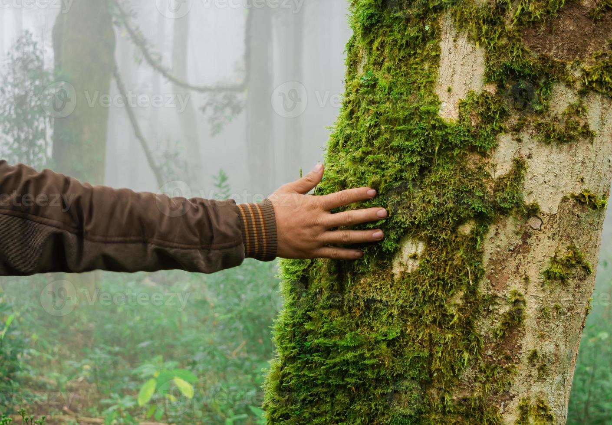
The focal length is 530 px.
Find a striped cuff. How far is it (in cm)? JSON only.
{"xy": [259, 230], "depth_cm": 88.1}
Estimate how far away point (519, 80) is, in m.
0.842
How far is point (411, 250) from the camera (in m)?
0.865
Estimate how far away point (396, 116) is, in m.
0.874
